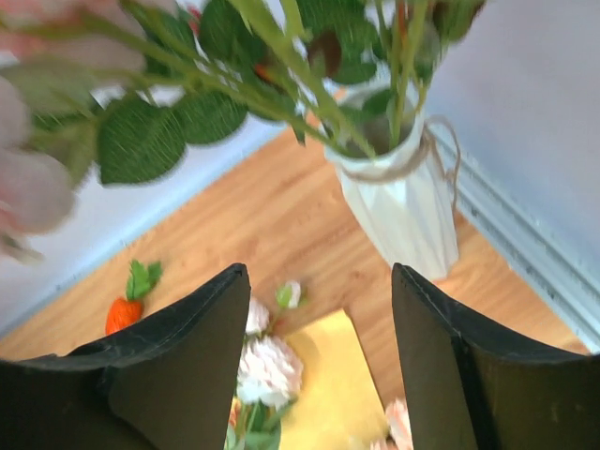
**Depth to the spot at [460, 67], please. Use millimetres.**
386 mm

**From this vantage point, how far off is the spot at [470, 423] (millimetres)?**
67 mm

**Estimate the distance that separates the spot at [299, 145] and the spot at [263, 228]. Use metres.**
0.135 m

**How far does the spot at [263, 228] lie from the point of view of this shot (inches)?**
21.7 in

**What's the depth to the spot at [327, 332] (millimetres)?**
452 mm

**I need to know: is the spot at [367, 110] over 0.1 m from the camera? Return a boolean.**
True

